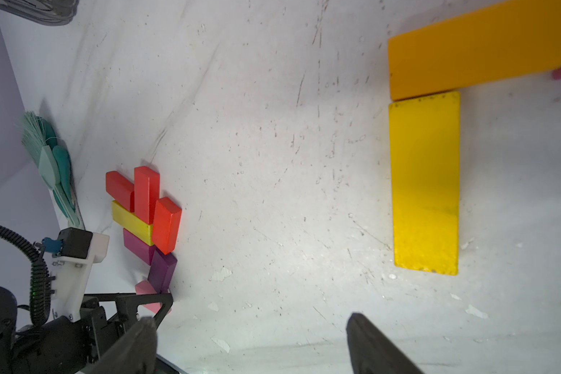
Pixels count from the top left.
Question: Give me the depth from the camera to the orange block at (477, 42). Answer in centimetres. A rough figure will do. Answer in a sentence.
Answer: The range from the camera to the orange block at (477, 42) is 11 centimetres.

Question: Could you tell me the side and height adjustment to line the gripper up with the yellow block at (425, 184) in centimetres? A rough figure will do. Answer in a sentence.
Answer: To center the yellow block at (425, 184) on the tool axis, the gripper moves 9 centimetres right and 3 centimetres up.

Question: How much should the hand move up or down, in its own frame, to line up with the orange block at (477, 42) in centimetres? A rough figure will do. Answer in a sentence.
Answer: Measured in the wrist cam image, the orange block at (477, 42)'s vertical distance from the end effector's aim line is 9 centimetres up.

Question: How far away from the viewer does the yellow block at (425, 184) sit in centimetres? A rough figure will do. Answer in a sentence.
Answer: The yellow block at (425, 184) sits 13 centimetres from the camera.

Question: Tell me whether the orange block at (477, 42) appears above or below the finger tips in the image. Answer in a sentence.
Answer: In the image, the orange block at (477, 42) is above the finger tips.

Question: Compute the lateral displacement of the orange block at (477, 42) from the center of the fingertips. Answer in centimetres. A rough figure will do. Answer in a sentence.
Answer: Seen from the wrist camera, the orange block at (477, 42) is offset from the fingertips by 10 centimetres right.

